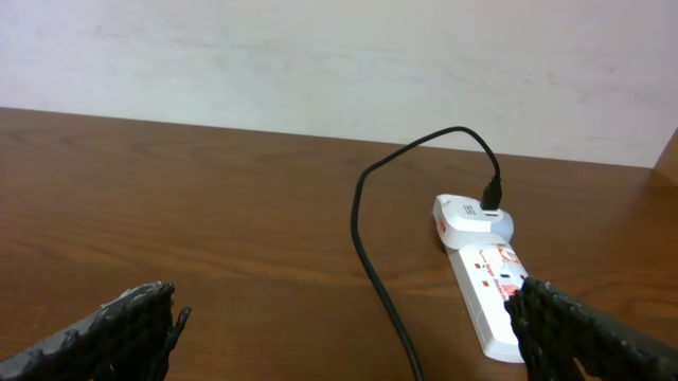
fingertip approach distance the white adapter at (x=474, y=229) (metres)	0.213
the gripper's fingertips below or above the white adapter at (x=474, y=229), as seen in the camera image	below
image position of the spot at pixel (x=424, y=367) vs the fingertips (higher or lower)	lower
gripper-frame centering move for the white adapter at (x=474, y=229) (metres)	right by 0.131, then down by 0.101
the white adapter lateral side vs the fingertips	right
